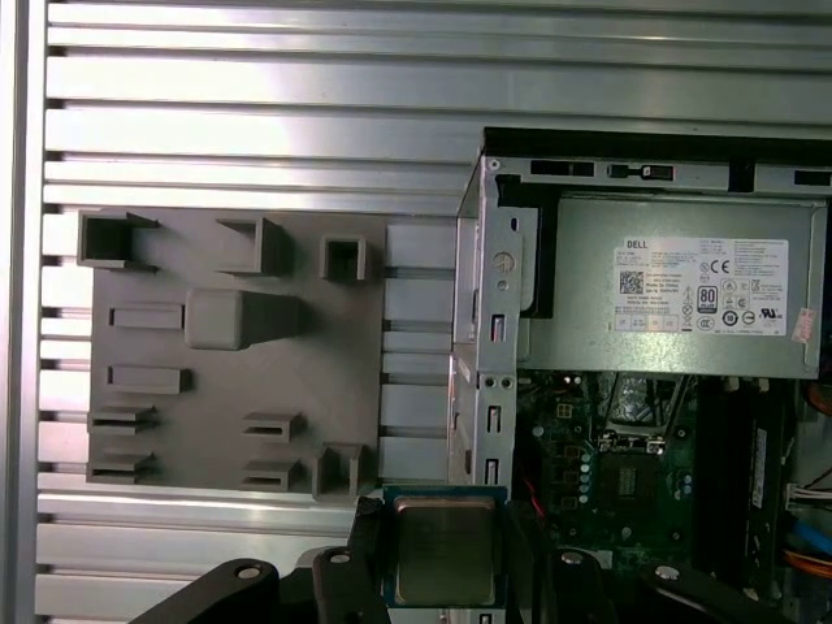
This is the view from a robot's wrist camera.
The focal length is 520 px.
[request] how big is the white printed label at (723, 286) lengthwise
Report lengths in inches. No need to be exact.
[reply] About 3in
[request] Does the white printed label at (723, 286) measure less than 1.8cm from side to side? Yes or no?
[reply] No
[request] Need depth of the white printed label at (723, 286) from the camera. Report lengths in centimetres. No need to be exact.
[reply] About 23cm
